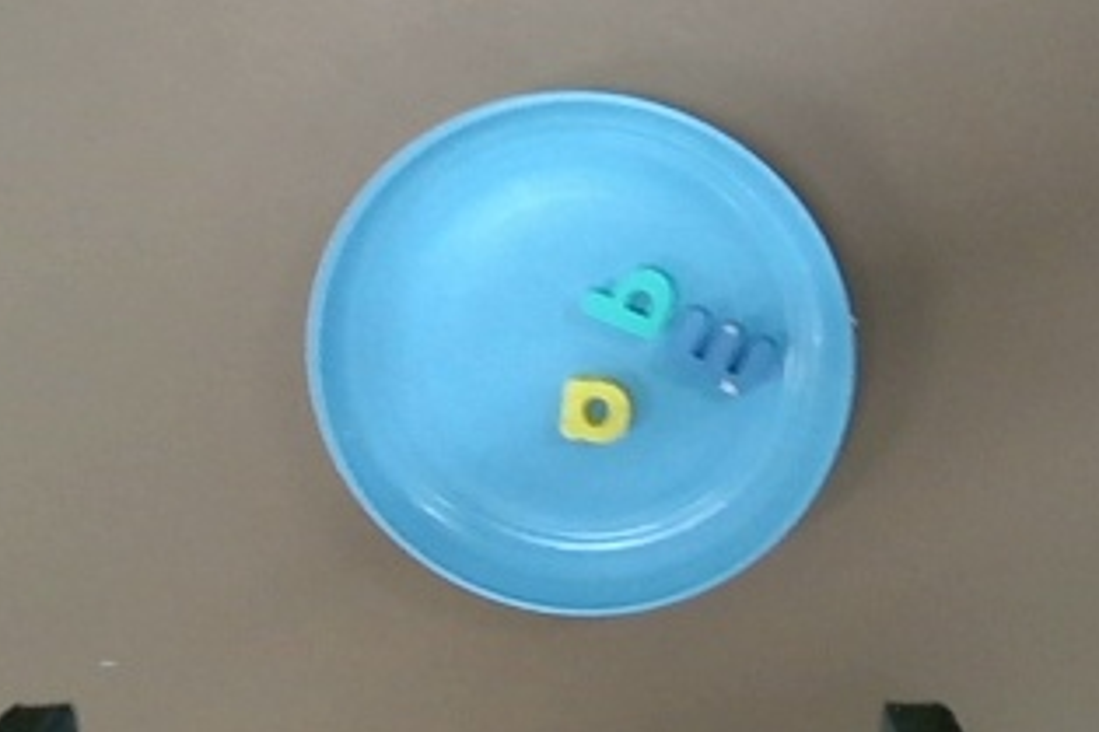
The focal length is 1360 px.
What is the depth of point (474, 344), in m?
0.515
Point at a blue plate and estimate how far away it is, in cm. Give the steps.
Location: (456, 330)
Edge pixels: (309, 353), (852, 353)
Span in the image = 852 − 309 = 543 px
True span ≈ 19.8 cm
Distance = focal length × true span ÷ span in the image = 1360 × 19.8 ÷ 543 = 49.6 cm
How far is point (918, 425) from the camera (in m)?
0.514
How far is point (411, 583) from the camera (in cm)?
53.9
